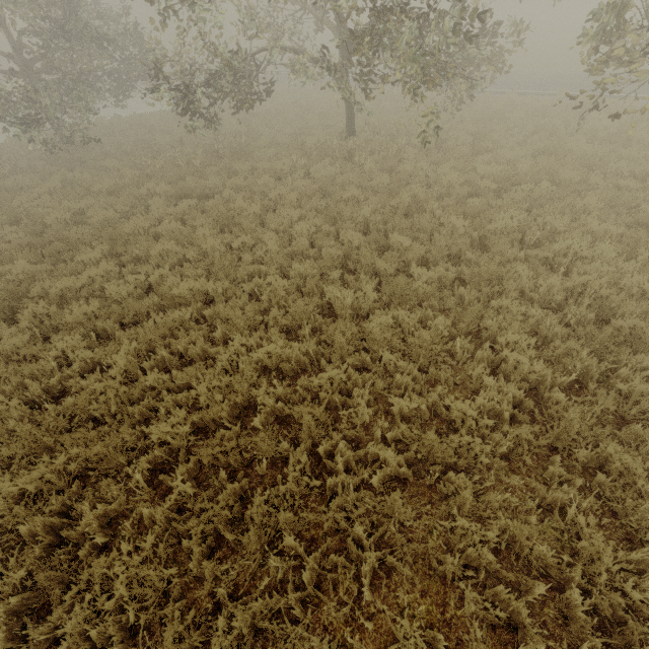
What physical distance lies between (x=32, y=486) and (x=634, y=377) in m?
7.69

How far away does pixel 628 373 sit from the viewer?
4.40m

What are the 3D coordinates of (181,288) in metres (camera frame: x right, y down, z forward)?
(-2.78, -0.70, 6.29)

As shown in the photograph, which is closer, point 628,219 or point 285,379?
point 285,379

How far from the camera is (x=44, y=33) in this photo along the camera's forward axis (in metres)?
12.4

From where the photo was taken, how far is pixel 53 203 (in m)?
11.5

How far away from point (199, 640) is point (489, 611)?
8.54 ft

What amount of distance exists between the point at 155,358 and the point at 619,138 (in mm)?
14997

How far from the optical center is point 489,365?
496 cm

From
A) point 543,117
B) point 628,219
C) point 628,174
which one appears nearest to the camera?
point 628,219

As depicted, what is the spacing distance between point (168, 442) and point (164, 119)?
23639 millimetres

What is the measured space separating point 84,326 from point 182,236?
3482mm

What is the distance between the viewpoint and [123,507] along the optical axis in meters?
3.99

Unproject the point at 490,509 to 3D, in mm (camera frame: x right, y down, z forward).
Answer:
(1858, 2074, 3637)

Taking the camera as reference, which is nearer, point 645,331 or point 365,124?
point 645,331

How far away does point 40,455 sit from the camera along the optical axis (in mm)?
4348

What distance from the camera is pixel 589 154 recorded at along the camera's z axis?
9.82 metres

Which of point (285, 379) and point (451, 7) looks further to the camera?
point (451, 7)

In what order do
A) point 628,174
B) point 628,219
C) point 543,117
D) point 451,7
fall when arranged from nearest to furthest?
point 628,219
point 628,174
point 451,7
point 543,117

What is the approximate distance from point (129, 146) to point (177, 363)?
1559 centimetres

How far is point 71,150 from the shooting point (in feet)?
52.9

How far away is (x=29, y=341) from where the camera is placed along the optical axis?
6.48m

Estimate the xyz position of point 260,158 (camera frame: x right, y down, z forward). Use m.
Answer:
(-2.60, -6.71, 13.12)
